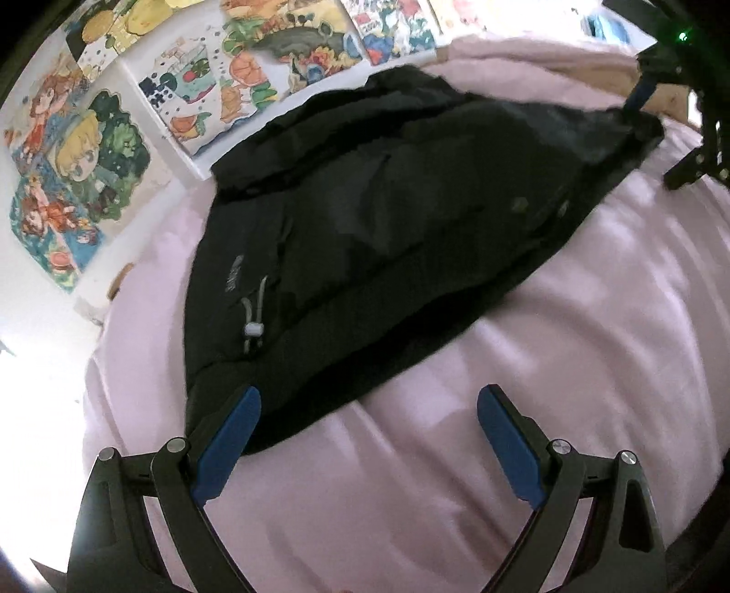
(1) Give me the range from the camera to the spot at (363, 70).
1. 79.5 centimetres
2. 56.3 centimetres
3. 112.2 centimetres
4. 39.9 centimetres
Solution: 2.
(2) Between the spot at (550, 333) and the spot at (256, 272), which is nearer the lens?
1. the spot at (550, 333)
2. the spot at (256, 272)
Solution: 1.
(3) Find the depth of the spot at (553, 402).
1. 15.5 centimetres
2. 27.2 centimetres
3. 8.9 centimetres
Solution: 3.
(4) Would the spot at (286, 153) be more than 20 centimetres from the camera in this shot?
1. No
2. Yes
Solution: 2.
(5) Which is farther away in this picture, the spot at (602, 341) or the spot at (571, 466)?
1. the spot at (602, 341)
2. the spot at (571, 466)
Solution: 1.
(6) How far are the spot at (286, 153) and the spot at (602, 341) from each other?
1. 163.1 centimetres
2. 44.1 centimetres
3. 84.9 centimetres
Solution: 2.
